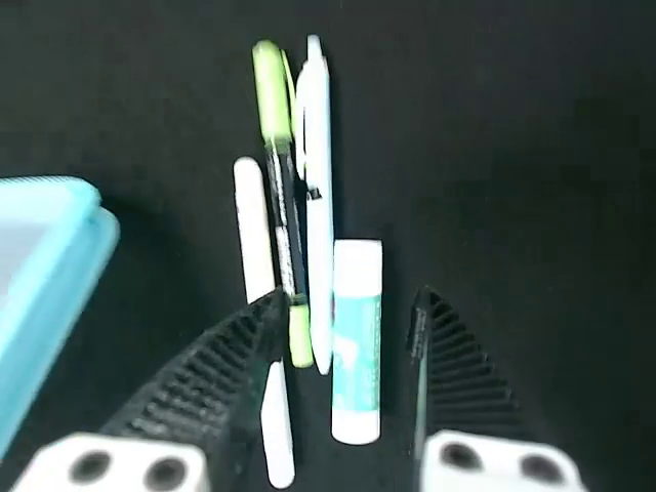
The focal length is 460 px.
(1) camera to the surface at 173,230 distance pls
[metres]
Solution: Roughly 0.214 m from the viewpoint.
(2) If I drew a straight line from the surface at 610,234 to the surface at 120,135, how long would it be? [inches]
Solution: 8.5 in
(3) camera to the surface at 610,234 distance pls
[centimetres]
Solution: Approximately 19.1 cm.
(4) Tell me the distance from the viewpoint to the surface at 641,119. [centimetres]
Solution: The camera is 18.8 cm from the surface at 641,119.
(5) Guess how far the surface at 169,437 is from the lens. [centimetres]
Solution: 8.2 cm, roughly.
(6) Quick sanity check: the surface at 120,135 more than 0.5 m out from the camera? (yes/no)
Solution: no
